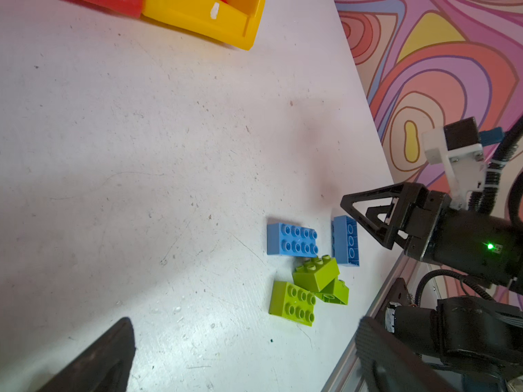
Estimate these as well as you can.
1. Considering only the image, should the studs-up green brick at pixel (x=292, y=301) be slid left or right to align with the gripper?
Left.
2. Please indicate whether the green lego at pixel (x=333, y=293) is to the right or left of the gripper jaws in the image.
Right.
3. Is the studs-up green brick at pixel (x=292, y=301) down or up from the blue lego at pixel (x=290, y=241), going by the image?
Down.
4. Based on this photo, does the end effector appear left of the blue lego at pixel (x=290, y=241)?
Yes.
